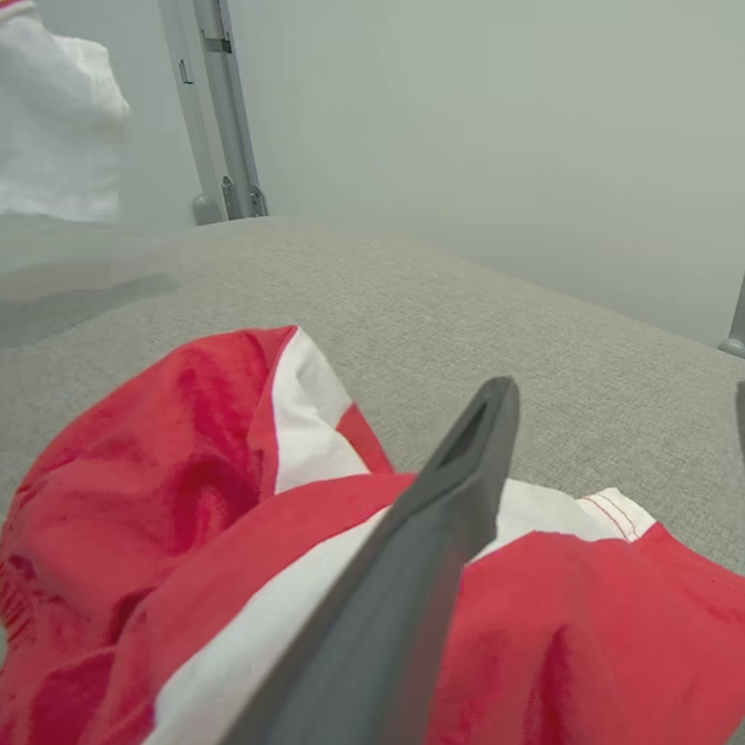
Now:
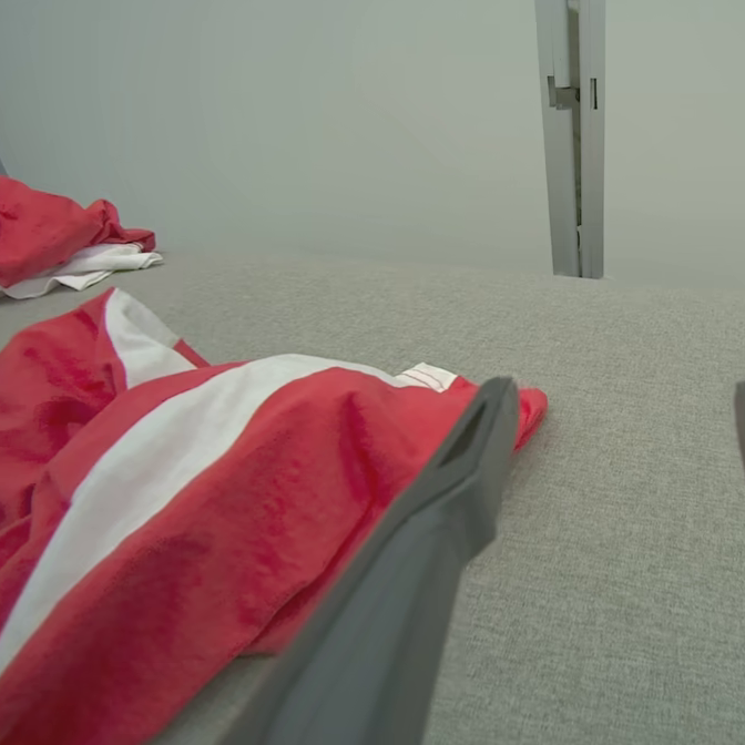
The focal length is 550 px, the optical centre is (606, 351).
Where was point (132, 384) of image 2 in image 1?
[283, 486]
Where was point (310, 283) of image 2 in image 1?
[494, 316]
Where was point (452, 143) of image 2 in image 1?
[662, 178]
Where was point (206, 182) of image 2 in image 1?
[412, 164]
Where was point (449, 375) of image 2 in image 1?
[645, 516]
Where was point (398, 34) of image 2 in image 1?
[637, 55]
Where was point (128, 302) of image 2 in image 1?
[306, 354]
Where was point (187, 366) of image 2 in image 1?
[356, 466]
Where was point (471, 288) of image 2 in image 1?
[668, 371]
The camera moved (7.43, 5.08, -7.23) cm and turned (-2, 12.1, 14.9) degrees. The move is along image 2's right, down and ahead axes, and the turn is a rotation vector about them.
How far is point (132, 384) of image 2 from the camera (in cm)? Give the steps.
Match in image 1: (283, 486)
Lens distortion: too large to triangulate
Estimated depth ~ 21.9 cm
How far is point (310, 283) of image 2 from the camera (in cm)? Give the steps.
Match in image 1: (494, 316)
Lens distortion: small
Without the rotation = (494, 316) rotated by (2, -12.1, -14.9) degrees = (358, 342)
Shift in y = 342 - 283 = 59 px
Pixels from centre = 342 - 351 = -9 px
Depth = (focal length * move down - pixels from centre * move ahead) / shift = (550 * 5.08 - (-9) * (-7.23)) / 59 = (2794 - 65.07) / 59 = 2728.93 / 59 = 46.3 cm
